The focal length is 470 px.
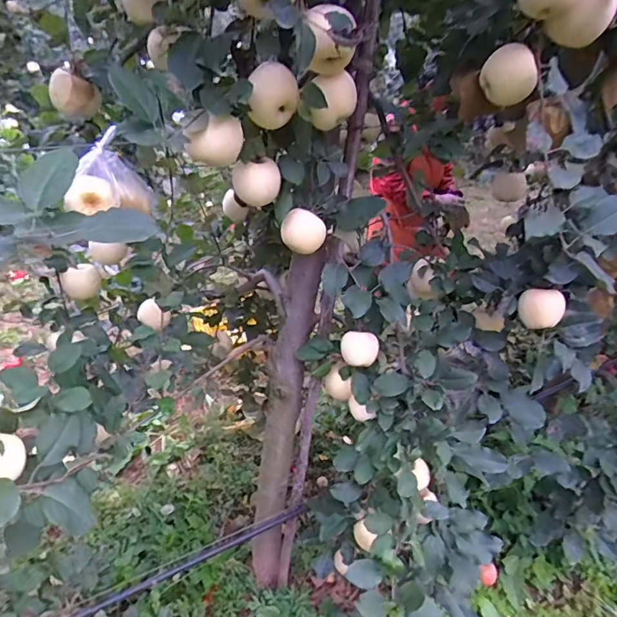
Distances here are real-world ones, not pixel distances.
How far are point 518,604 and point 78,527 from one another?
1.266 metres

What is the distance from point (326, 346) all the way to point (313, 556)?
80.2cm

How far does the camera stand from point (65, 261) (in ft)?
3.261

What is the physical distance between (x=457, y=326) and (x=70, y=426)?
0.730 metres

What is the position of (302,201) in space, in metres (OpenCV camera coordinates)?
(-0.011, -0.187, 0.818)

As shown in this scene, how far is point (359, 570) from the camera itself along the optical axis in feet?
2.902

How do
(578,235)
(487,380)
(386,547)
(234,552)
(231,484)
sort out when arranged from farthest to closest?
(231,484)
(234,552)
(487,380)
(386,547)
(578,235)

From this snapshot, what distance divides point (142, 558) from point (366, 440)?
90.9 centimetres

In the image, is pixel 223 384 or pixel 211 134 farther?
pixel 223 384

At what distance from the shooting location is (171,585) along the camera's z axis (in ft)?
4.560

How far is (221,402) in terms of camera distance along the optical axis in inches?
76.88

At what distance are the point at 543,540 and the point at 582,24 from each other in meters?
1.321

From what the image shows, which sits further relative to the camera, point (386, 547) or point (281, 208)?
point (386, 547)

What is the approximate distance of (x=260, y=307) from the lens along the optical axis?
154.1 centimetres

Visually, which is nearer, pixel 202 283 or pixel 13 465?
pixel 13 465

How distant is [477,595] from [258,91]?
53.25 inches

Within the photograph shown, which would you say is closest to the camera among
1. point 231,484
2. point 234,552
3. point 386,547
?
point 386,547

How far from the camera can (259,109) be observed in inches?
26.19

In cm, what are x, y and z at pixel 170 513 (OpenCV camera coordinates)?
(-46.2, 68.6, 156.6)

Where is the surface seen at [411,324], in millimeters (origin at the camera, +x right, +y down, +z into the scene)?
(200, 32, 914)

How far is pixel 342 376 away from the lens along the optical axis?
1048 millimetres

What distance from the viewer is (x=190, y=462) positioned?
181.3 cm

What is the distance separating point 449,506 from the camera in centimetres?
96.2
